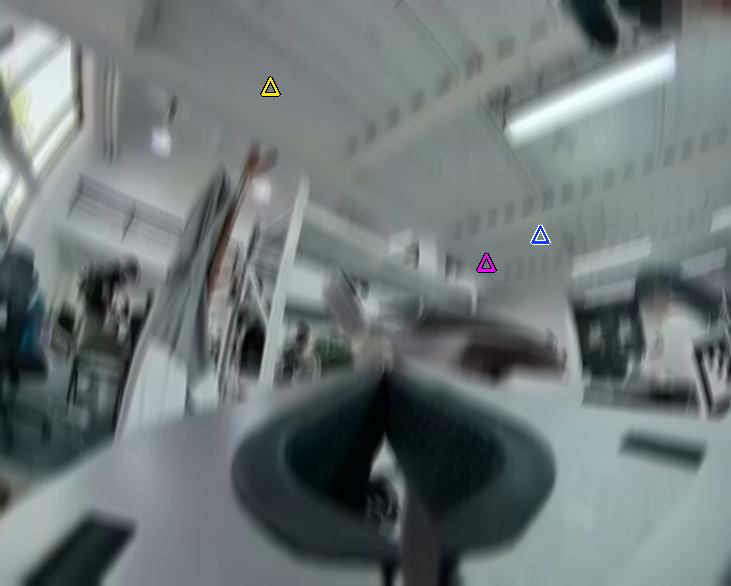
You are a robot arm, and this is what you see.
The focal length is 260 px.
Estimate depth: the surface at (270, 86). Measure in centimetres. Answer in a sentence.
It's roughly 148 cm from the lens.
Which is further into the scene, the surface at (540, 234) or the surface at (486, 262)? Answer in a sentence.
The surface at (486, 262) sits farther back.
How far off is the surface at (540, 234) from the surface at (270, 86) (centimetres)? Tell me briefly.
Around 373 cm.
